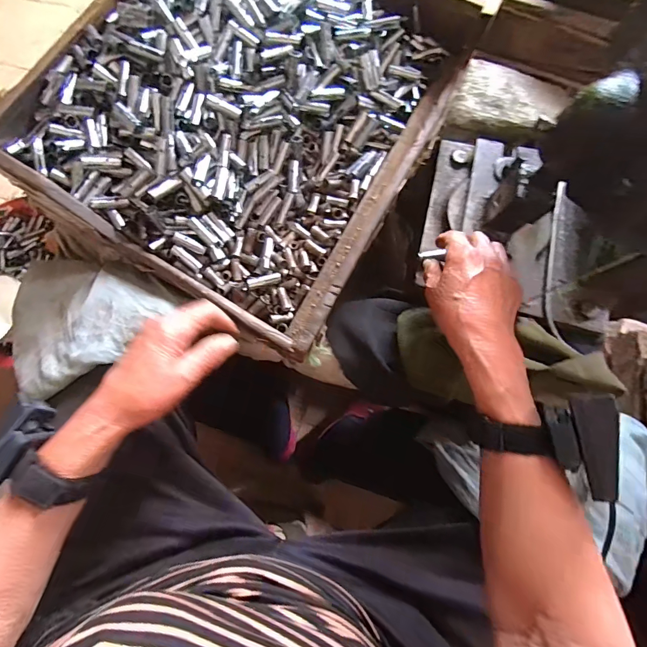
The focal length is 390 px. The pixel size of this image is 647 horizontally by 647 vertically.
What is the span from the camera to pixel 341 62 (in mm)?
418

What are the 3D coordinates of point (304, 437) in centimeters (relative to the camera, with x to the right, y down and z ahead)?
(-4.5, 22.3, 82.9)

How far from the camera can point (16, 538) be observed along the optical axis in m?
0.273

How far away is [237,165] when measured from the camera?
411mm

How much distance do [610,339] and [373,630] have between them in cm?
53.1

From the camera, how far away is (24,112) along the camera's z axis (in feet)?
1.191

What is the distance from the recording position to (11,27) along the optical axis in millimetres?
1028

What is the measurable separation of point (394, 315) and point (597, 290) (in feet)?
0.731

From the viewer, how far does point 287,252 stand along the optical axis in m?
0.445

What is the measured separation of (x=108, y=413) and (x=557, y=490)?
0.332 meters

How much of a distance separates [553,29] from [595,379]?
46.1cm

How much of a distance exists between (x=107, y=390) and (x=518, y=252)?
0.451 meters

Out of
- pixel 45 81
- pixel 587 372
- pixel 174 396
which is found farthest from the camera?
pixel 587 372

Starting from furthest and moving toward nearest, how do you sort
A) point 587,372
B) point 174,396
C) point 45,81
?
point 587,372 → point 45,81 → point 174,396

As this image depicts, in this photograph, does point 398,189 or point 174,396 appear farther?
point 398,189

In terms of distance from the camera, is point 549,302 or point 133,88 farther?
point 549,302

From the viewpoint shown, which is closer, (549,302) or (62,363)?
(62,363)

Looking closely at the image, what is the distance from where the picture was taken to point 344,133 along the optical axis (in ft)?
1.473

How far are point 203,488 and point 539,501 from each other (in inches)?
11.70

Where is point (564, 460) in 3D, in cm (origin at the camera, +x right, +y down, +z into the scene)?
(16.7, 9.4, 31.4)

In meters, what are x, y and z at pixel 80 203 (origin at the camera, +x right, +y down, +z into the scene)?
(-0.250, -0.124, 0.366)

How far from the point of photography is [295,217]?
0.456 m

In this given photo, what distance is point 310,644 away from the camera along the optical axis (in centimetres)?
29.5
